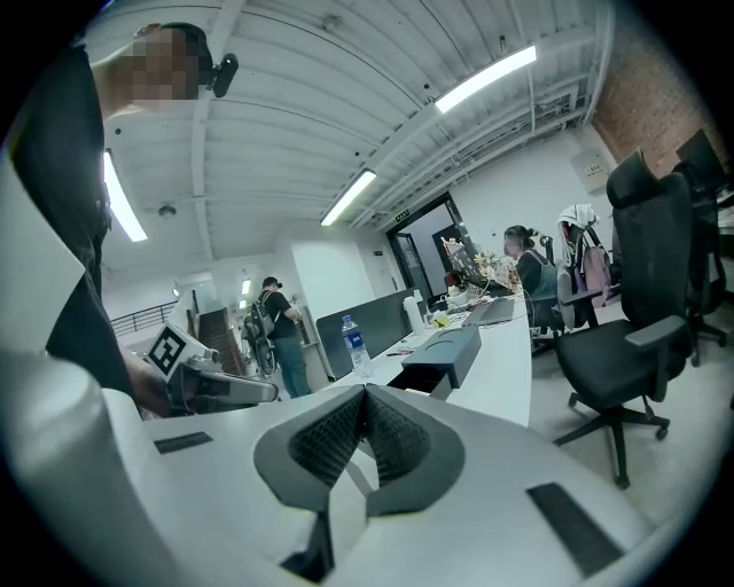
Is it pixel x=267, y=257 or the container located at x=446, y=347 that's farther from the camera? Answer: pixel x=267, y=257
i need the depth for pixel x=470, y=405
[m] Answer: 0.267
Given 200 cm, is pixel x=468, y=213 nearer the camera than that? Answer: no
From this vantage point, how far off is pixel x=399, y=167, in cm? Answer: 235.5
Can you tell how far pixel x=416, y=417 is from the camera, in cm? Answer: 6.8
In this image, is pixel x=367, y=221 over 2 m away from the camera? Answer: yes
